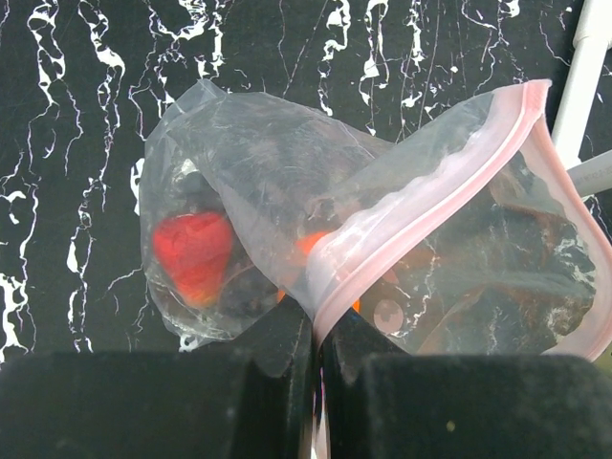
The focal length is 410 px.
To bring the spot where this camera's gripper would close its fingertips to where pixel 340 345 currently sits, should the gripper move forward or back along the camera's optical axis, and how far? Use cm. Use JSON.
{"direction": "back", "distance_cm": 6.7}

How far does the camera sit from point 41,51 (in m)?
0.394

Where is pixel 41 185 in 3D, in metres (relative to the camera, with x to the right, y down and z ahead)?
(-0.234, -0.039, 0.374)

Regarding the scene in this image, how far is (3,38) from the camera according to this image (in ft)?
1.300

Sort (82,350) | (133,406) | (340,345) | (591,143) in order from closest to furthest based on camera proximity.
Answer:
(133,406), (340,345), (82,350), (591,143)

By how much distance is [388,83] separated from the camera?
386mm

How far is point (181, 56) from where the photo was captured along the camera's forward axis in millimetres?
392

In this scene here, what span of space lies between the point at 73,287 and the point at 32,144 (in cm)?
13.5

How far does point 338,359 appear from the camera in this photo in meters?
0.074

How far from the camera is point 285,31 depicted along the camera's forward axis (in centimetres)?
39.5

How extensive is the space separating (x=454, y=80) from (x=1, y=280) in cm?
44.3

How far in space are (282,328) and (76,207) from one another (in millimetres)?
343

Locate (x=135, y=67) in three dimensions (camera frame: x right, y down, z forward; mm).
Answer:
(-158, -151, 391)

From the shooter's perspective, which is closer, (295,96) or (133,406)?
(133,406)

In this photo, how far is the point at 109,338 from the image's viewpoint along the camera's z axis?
35.3cm

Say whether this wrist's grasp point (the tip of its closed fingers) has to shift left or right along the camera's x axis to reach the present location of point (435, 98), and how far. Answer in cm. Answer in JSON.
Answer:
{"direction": "right", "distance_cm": 11.8}

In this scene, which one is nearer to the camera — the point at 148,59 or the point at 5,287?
the point at 5,287

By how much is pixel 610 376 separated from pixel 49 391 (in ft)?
1.281

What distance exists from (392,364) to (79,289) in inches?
15.14

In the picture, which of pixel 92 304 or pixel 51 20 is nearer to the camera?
pixel 92 304

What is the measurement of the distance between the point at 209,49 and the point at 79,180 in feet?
0.553

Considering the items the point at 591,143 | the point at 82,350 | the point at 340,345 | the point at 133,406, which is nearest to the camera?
the point at 133,406

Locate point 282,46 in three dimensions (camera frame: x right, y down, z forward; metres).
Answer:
(-0.022, -0.173, 0.393)

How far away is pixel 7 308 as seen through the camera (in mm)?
358

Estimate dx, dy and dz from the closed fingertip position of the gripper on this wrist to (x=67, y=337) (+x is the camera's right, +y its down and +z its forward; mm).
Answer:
(-205, 72, 205)

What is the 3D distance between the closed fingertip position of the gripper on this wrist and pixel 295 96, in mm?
276

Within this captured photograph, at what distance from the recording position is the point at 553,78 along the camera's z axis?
0.385 meters
